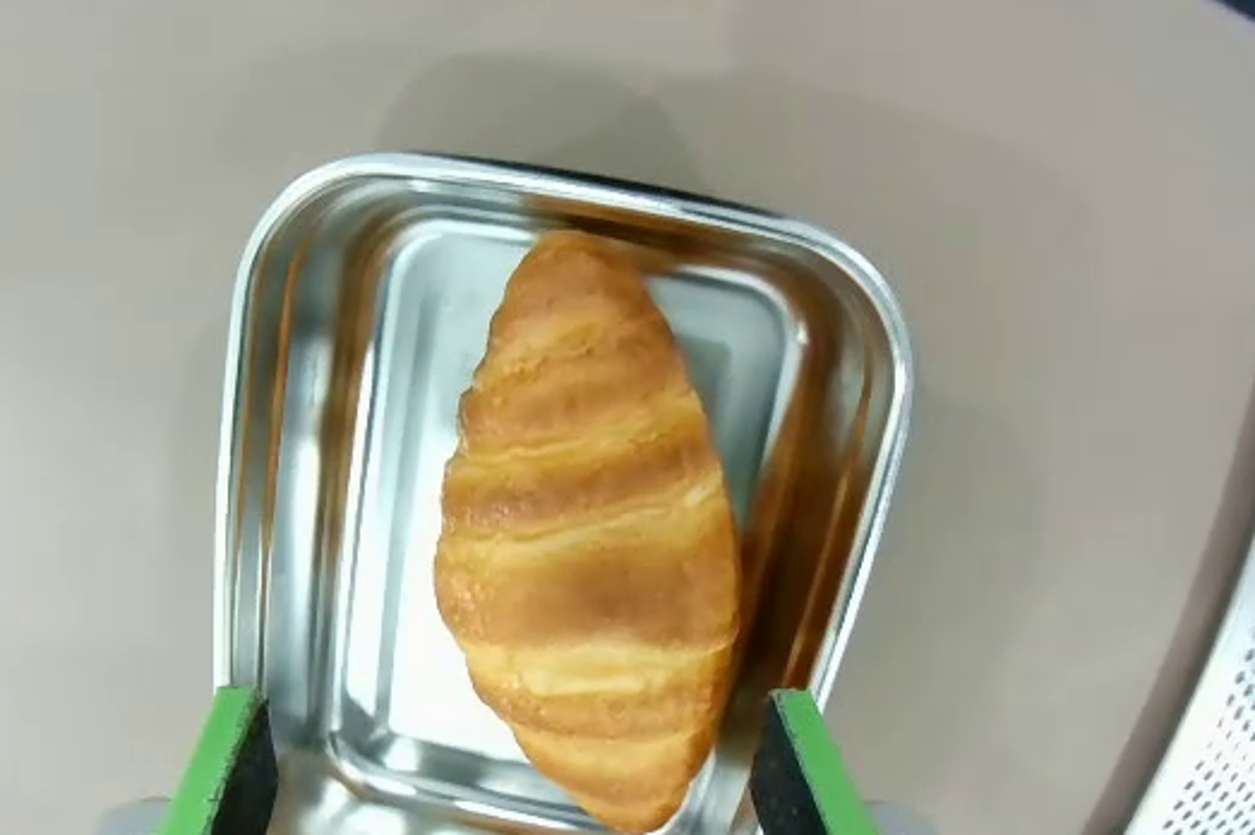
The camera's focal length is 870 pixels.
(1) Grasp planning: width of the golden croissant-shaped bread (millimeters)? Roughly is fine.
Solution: 61 millimetres
